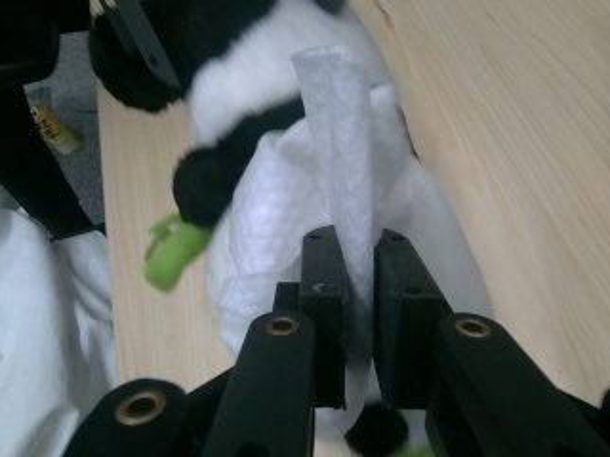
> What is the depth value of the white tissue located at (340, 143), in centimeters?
about 8.9 centimeters
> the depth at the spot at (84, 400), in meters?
about 0.303 meters
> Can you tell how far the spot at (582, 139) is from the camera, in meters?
about 0.284 meters
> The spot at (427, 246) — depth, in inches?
about 4.5 inches
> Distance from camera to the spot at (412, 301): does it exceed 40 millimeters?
yes
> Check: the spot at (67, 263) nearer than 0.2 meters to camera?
no
